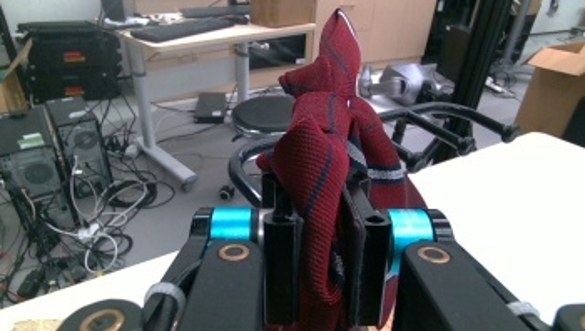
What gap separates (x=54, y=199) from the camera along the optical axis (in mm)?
1226

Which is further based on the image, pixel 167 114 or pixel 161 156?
pixel 167 114

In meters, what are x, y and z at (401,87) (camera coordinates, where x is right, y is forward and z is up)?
(0.720, 2.447, 0.512)

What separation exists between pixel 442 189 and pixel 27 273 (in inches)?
50.98

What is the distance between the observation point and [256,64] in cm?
278.0

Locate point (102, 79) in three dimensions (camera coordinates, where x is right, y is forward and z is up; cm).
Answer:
(-127.4, 239.4, 57.7)

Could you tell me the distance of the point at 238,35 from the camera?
138.6 cm

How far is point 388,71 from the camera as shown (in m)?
2.59

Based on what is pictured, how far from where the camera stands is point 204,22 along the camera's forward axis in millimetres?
1483

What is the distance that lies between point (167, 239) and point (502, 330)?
139.0cm

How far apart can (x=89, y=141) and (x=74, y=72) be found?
119.2cm

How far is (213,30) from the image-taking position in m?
1.43

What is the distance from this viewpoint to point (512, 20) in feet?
10.54

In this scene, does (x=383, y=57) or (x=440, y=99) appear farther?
(x=383, y=57)

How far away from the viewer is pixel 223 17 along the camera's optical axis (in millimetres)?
1597

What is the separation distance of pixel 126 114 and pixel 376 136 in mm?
2409

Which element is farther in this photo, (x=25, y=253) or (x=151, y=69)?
(x=151, y=69)
